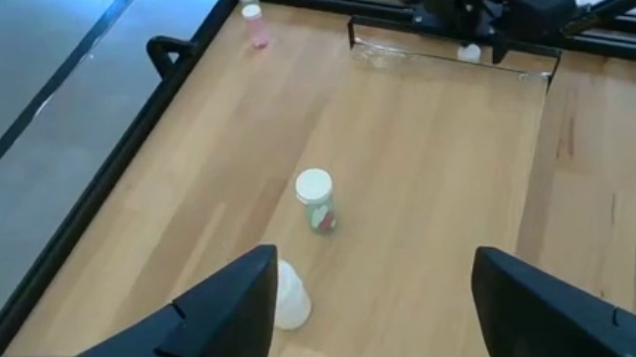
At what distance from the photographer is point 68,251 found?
1.907 ft

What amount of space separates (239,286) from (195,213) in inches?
20.76

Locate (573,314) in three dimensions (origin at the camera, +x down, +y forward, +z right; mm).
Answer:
(20, 69, 38)

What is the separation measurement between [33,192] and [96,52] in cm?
73.0

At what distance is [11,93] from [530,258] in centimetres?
223.4

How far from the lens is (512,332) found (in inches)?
3.36

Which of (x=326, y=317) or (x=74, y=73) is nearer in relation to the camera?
(x=326, y=317)

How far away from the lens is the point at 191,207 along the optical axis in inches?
23.48

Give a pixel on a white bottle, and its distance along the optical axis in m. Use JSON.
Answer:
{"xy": [316, 199], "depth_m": 0.340}

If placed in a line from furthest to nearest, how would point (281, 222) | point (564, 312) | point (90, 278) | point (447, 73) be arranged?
point (90, 278), point (447, 73), point (281, 222), point (564, 312)

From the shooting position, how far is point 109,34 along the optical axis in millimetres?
2212

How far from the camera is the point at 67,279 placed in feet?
1.848

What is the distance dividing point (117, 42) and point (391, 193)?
2108 millimetres

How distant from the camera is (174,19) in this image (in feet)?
7.275

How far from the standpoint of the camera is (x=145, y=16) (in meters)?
2.255

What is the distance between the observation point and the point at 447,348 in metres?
0.329

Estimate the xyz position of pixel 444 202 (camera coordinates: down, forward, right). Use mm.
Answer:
(20, 392, 105)

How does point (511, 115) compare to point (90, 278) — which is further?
point (90, 278)
